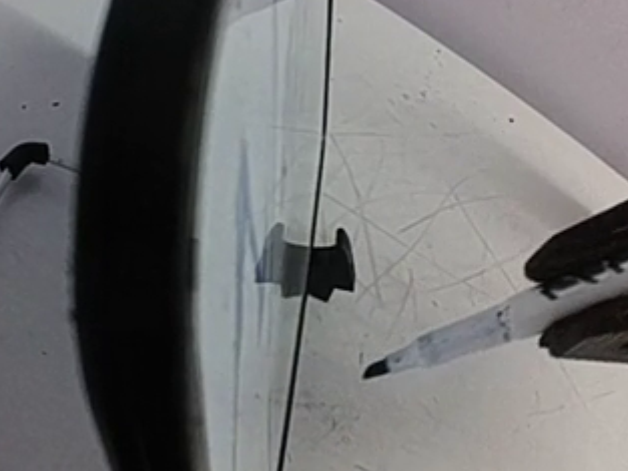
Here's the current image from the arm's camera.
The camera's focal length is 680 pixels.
### Would you say the point at (1,425) lies more than 12 inches from where the camera is? Write 1 for yes and 0 for no.
0

### Would you say the point at (37,437) lies more than 6 inches from where the camera is? Write 1 for yes and 0 for no.
1

### Would you say the point at (293,345) lies more than 20 inches from where the camera is? Write 1 for yes and 0 for no.
0

### Would you say the point at (436,171) lies more than 9.5 inches from where the camera is? Write 1 for yes and 0 for no.
1

### Would you say the point at (594,239) lies more than 3 inches from where the camera is? Write 1 for yes and 0 for no.
1

### Would you say the point at (576,167) lies more than 11 inches from where the camera is? Write 1 for yes and 0 for no.
1

### How far is the point at (594,239) to the point at (576,167)? (Unit: inches)
20.6 inches

